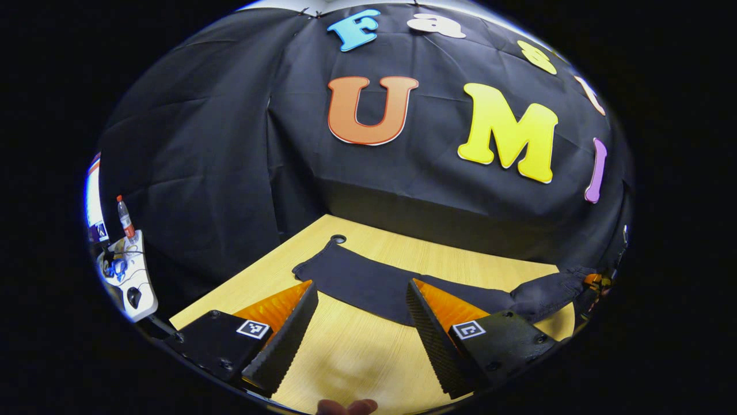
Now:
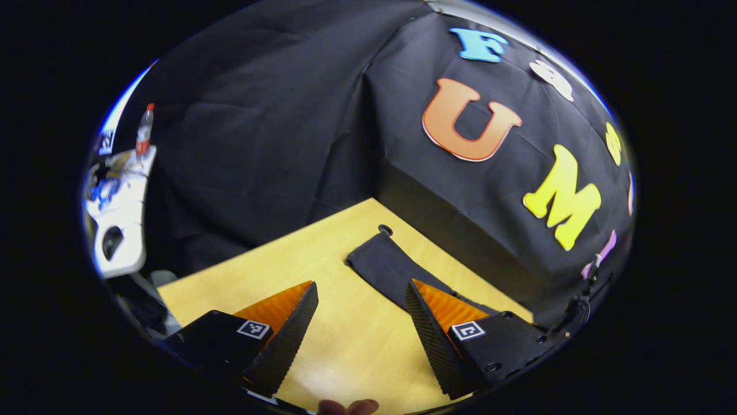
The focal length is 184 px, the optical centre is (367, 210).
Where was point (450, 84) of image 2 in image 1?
[339, 82]
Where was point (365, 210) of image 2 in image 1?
[319, 226]
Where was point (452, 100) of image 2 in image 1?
[346, 96]
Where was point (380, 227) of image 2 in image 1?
[332, 238]
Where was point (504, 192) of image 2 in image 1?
[434, 155]
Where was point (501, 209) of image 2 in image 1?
[440, 173]
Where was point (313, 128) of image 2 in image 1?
[249, 173]
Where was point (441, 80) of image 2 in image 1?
[331, 83]
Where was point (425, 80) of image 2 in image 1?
[319, 89]
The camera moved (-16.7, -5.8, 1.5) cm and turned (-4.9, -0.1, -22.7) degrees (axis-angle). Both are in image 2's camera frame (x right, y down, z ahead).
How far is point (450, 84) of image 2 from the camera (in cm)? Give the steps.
In image 1: (339, 82)
Lens distortion: too large to triangulate
Depth by eye ≈ 41.8 cm
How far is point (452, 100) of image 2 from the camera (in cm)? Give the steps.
In image 1: (346, 96)
Lens distortion: too large to triangulate
Depth by eye ≈ 43.7 cm
